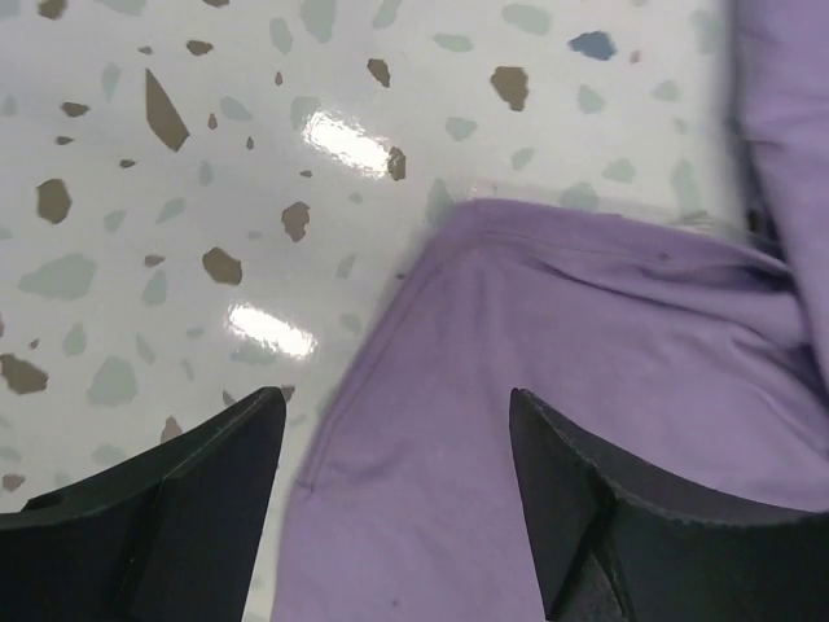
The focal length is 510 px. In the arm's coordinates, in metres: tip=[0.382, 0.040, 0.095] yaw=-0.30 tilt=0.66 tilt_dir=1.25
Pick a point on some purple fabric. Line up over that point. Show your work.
Purple fabric: at (663, 337)
Where the gripper would land: (399, 334)
Error right in the image: about 0.125 m
Error up in the image: about -0.002 m
Image right, in the arm's axes = (cos(yaw), sin(yaw)) = (cos(-0.30), sin(-0.30)) = (0.955, -0.296)
Image up, in the arm's axes = (-sin(yaw), cos(yaw)) = (0.296, 0.955)
Move = error right * image right + error up * image up = 0.125 * (0.955, -0.296) + (-0.002) * (0.296, 0.955) = (0.119, -0.039) m
Goal = tip + move = (0.382, 0.040) + (0.119, -0.039) = (0.501, 0.001) m
Length of the move = sqrt(0.119^2 + (-0.039)^2) = 0.125 m
Already lined up (within 0.02 m)? 0.125 >= 0.02, so no
